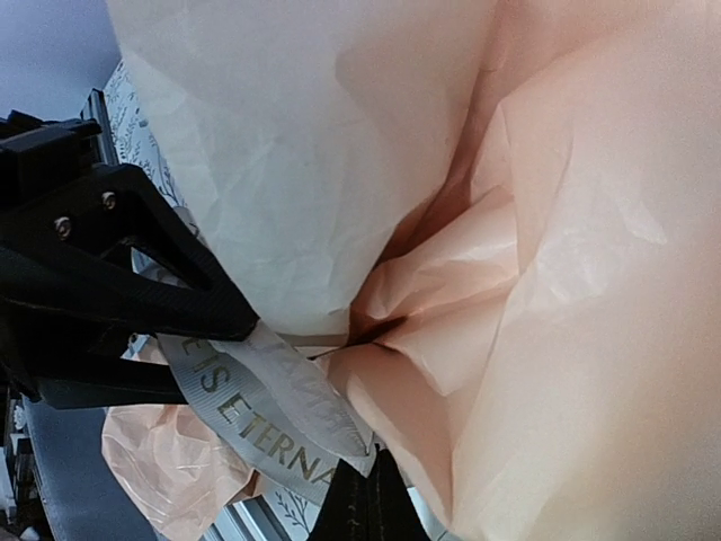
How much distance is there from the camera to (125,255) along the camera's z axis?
138 mm

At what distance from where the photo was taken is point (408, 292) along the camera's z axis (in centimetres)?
10.2

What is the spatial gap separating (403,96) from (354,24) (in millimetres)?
19

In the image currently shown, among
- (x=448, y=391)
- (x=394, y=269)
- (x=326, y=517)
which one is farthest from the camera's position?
(x=394, y=269)

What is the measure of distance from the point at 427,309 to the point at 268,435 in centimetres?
5.9

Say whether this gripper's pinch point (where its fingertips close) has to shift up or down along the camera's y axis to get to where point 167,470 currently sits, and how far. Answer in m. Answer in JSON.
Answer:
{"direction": "down", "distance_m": 0.047}

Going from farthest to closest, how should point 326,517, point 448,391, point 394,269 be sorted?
point 394,269 → point 448,391 → point 326,517

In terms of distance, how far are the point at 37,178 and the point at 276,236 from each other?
8.7cm

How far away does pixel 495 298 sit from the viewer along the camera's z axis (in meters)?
0.09

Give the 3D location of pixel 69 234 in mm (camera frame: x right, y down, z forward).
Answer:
(-85, -10, 89)

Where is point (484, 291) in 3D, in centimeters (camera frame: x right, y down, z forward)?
(3.0, 0.6, 9.2)

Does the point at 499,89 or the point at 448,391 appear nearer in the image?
the point at 448,391

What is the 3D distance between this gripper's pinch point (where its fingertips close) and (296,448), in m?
0.02

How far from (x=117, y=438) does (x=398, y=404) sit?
0.17 meters

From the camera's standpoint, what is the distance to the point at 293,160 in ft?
0.21

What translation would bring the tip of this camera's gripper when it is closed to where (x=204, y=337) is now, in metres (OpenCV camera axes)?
(-0.044, -0.034, 0.004)

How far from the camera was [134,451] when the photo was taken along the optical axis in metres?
0.16

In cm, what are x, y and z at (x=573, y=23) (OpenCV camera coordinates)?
(6.2, -7.3, 8.5)

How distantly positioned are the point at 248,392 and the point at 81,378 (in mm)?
57

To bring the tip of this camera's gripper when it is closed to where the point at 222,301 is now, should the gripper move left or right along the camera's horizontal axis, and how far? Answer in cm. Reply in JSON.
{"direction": "left", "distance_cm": 4.0}

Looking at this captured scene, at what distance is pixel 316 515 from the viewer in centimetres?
16.3

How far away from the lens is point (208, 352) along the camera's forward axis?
0.353 ft

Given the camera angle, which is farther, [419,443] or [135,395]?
[135,395]

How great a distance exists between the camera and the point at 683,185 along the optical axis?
0.128 feet

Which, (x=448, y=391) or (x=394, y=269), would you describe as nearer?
(x=448, y=391)

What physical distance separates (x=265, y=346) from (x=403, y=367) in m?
0.04

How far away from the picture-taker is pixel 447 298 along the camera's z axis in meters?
0.10
